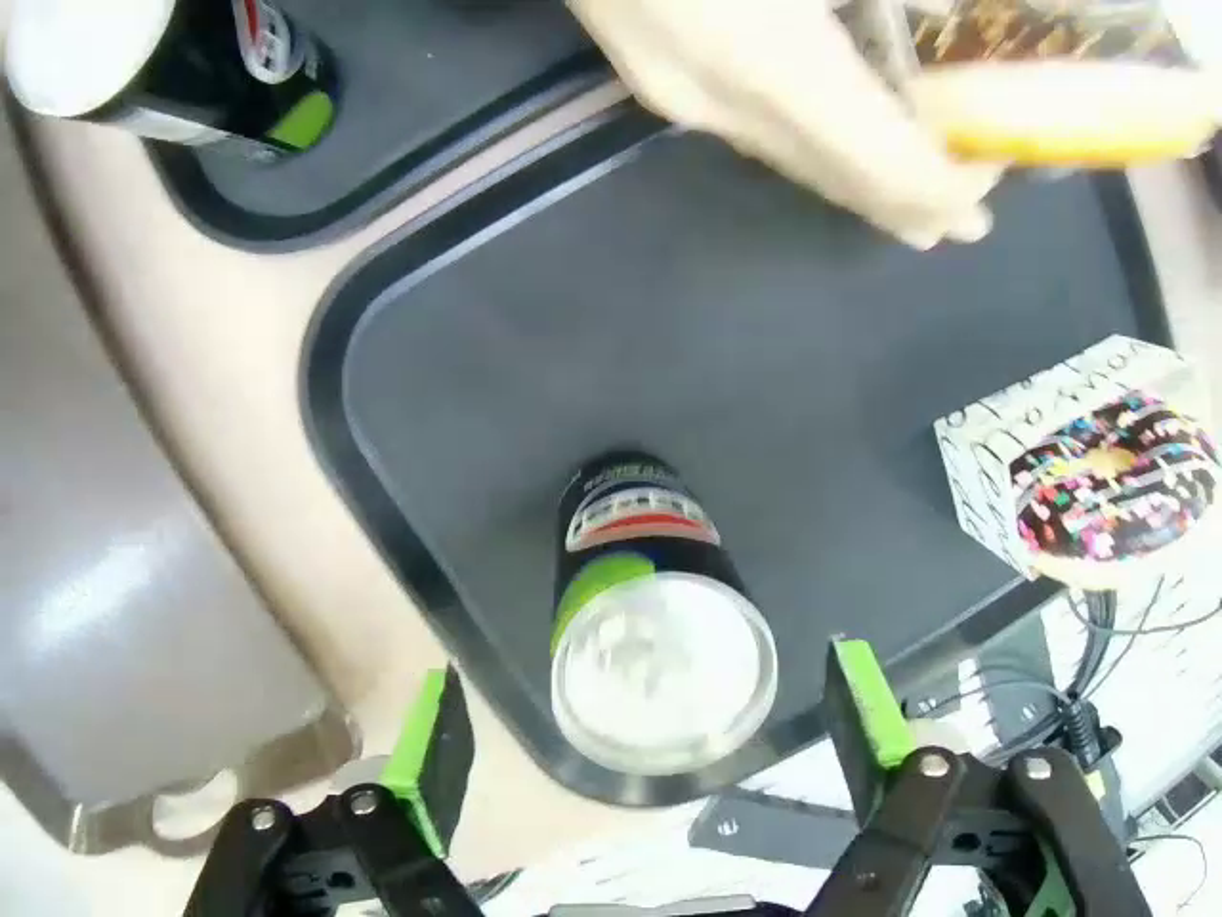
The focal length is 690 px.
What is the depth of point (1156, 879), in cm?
57.2
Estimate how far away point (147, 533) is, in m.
0.251
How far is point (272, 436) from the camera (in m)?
0.246
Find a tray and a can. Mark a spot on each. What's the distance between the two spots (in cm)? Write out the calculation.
Tray: at (634, 287), depth: about 23.7 cm
Can: at (663, 650), depth: about 15.0 cm
Offset in the image plane: about 10.8 cm
Depth offset = 23.7 - 15.0 = 8.7 cm
Total distance = sqrt(offset in the image plane^2 + depth offset^2) = sqrt(10.8^2 + 8.7^2) = 13.9 cm
